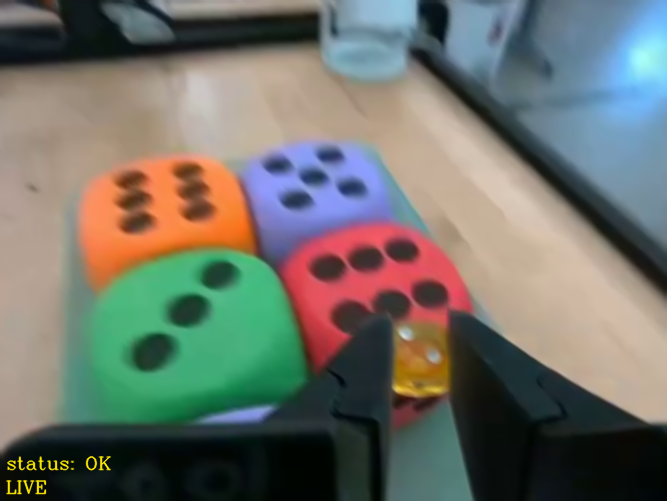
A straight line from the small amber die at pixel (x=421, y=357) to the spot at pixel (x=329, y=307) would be 92 millimeters long.
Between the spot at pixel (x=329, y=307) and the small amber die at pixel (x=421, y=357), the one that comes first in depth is the small amber die at pixel (x=421, y=357).
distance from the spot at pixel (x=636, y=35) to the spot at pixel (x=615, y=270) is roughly 3438 millimeters
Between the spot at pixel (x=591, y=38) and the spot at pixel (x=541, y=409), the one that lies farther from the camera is the spot at pixel (x=591, y=38).
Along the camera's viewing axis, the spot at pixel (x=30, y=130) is 416 millimeters out.
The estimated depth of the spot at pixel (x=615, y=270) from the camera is 321 millimeters.
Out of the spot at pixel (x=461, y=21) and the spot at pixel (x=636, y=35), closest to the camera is the spot at pixel (x=461, y=21).
